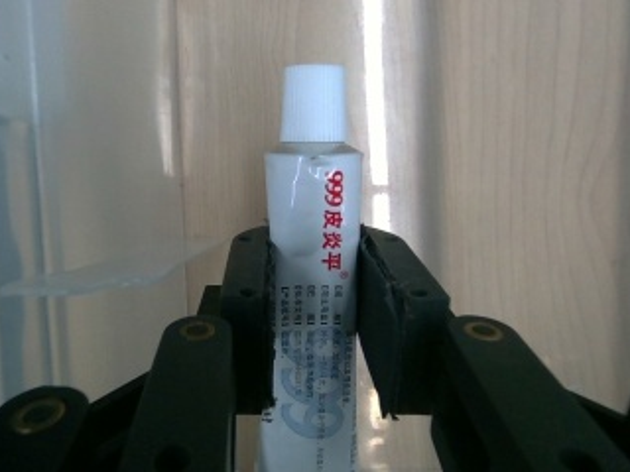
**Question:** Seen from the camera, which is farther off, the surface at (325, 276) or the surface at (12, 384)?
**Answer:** the surface at (12, 384)

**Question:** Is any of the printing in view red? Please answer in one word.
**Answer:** Yes

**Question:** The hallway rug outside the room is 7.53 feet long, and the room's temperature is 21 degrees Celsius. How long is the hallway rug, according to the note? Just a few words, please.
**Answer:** 7.53 feet

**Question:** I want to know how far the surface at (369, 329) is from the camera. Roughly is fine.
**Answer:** approx. 9 centimeters

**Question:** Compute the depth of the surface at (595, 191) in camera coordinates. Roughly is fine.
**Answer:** approx. 17 centimeters

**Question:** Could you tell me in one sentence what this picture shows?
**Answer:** A white tube with a white cap and red and dark printing is held between two black gripper fingers, with a pale wood-grain surface behind it.

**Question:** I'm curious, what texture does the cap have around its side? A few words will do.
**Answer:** Fine vertical ridges

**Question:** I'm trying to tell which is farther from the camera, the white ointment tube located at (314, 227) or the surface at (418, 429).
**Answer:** the surface at (418, 429)

